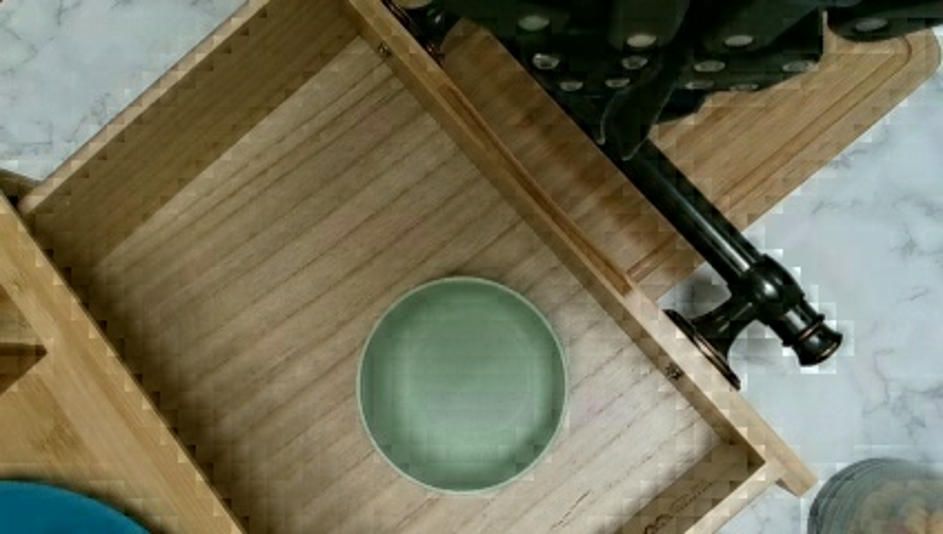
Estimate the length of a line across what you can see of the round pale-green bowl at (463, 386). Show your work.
Actual size ≈ 11.2 cm
Edge pixels: (462, 279), (462, 492)
Size in the image = 492 - 279 = 213 px
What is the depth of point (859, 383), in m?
0.419
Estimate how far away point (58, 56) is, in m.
0.494
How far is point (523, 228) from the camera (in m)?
0.421
